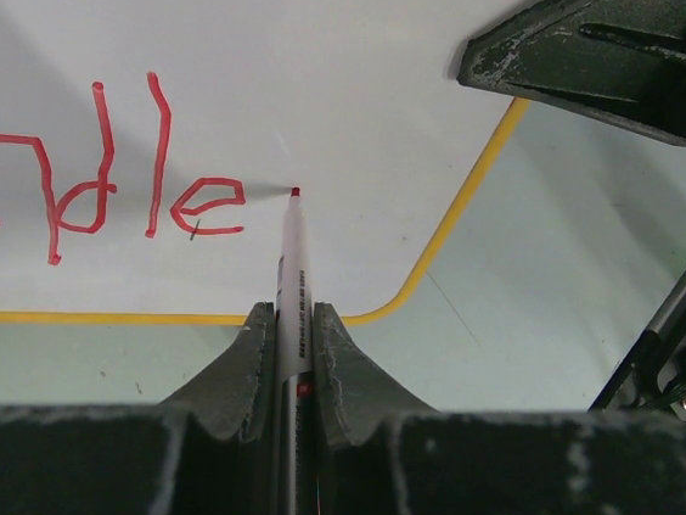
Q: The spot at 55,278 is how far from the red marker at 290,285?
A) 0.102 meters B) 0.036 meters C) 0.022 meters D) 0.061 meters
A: A
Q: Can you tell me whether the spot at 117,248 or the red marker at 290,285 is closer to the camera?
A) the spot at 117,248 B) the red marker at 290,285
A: B
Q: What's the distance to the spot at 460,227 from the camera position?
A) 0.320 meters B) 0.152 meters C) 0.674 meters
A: A
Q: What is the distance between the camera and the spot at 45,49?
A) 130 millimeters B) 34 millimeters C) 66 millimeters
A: A
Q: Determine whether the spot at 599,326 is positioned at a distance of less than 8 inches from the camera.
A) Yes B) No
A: B
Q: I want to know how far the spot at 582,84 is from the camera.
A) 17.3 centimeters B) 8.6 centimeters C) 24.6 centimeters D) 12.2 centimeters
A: A
